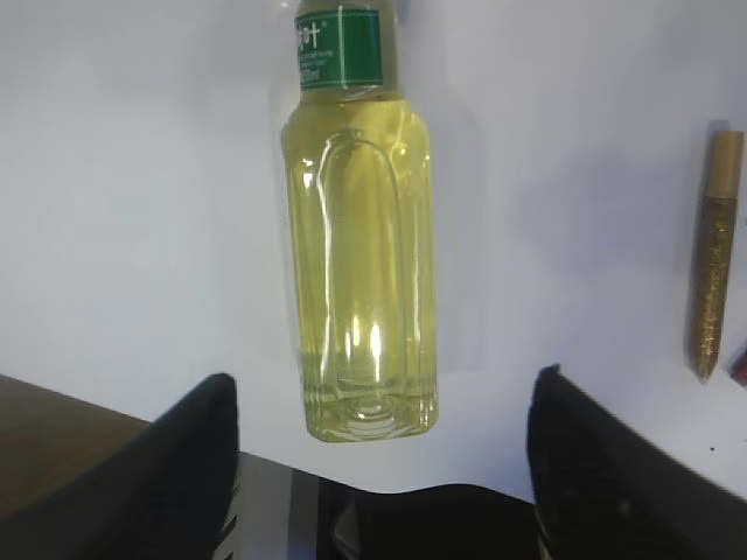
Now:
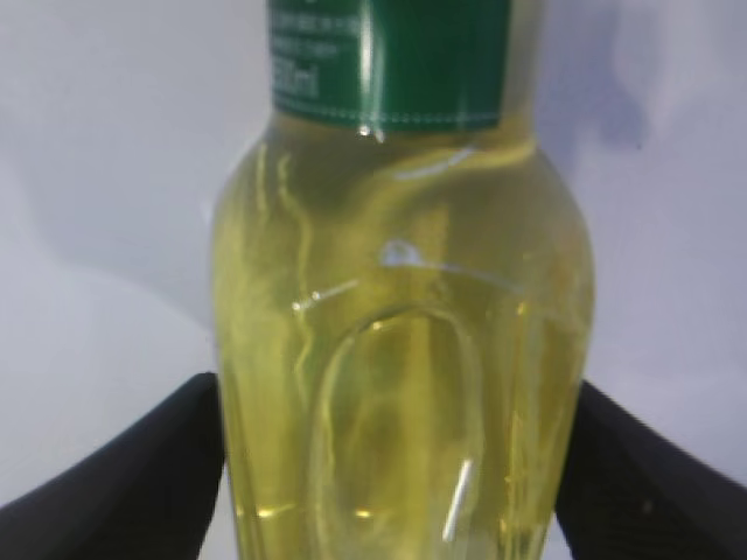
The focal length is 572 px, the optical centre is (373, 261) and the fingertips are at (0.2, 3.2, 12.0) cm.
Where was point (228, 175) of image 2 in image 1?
[284, 123]
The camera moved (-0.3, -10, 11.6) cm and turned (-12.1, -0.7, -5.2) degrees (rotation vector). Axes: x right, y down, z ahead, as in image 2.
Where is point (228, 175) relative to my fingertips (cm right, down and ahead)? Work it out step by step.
Same point in image 1: (284, 123)
Lens distortion: small
Corrected for the turn = (284, 123) rotated by (12.1, 0.7, 5.2) degrees = (304, -21)
Parallax in y = -21 − 175 = -196 px
Pixels from centre = -21 − 261 = -282 px
Depth = (focal length × move down − pixels from centre × move ahead) / parallax = (572 × (-10) − (-282) × 11.6) / (-196) = (-5720 − (-3271.2)) / (-196) = -2448.8 / (-196) = 12.5 cm
Right of the camera = (x − centre x) × depth / focal length = (228 − 373) × 12.5 / 572 = -3.2 cm
Down from the camera = (y − centre y) × depth / focal length = (175 − 261) × 12.5 / 572 = -1.9 cm
Offset = (right, down, depth) − fingertips = (-3.2, -1.9, 12.5) − (0.2, 3.2, 12.0) = (-3.4, -5.1, 0.5) cm
Between the fingers? no
